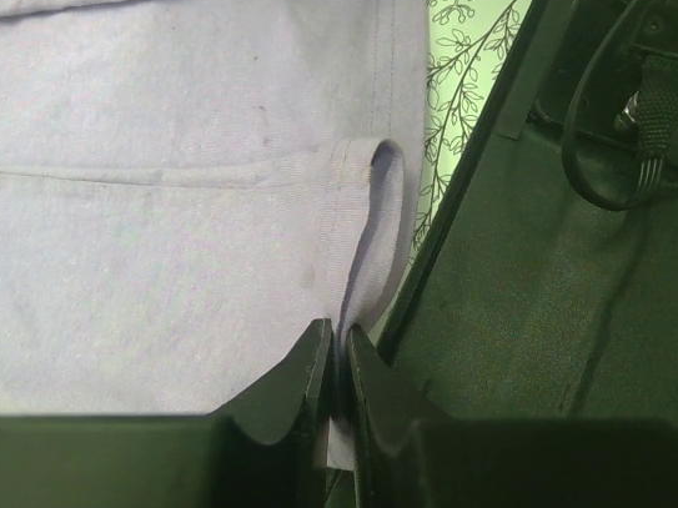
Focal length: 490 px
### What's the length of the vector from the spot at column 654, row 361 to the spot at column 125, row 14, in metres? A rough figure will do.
0.26 m

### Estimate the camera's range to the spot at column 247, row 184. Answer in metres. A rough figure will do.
0.19 m

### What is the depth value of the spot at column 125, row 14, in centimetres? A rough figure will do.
23 cm

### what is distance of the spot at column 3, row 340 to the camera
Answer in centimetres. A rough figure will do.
20 cm

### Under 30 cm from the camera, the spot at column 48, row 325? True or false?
True

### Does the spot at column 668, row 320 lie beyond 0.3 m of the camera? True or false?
False

